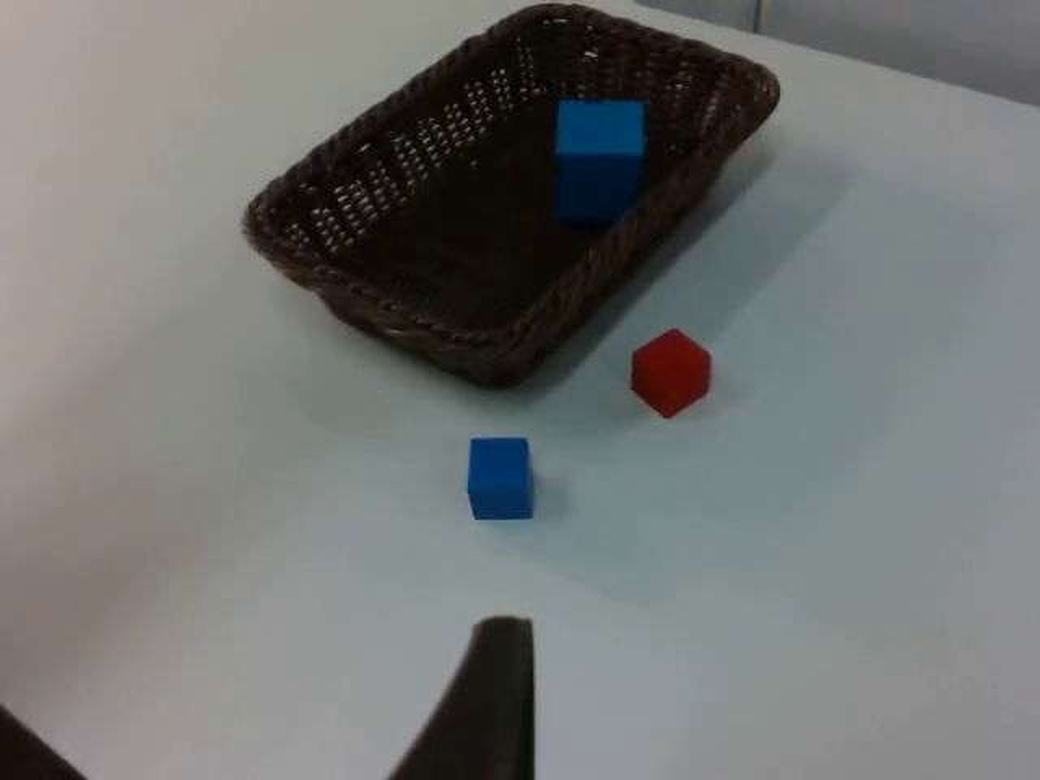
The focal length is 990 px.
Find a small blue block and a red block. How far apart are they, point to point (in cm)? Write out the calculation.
Small blue block: at (499, 478), depth ≈ 45.6 cm
Red block: at (670, 371), depth ≈ 49.9 cm
Difference across the image ≈ 10.0 cm
Depth difference = 49.9 - 45.6 = 4.3 cm
Total distance = sqrt(difference across the image^2 + depth difference^2) = sqrt(10.0^2 + 4.3^2) = 10.9 cm
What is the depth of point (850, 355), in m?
0.54
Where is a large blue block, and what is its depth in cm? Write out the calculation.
Location: (600, 158)
Edge pixels: (600, 101), (600, 223)
Size in the image = 223 - 101 = 122 px
Physical size ≈ 7.0 cm
Depth = focal length * physical size / size in the image = 990 * 7.0 / 122 = 56.8 cm
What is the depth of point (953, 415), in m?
0.50
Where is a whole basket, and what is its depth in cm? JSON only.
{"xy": [408, 317], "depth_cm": 48.9}
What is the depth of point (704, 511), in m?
0.47
